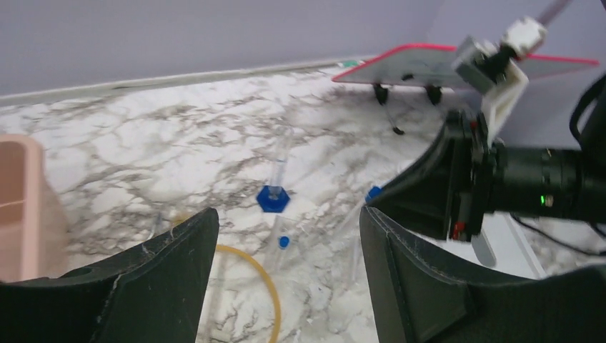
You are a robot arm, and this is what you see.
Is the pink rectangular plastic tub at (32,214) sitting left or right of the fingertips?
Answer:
left
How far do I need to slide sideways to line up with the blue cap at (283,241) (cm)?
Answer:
left 2.6 centimetres
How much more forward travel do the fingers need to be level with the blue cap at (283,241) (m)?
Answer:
approximately 0.149 metres
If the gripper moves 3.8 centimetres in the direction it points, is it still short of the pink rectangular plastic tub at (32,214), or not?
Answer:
yes
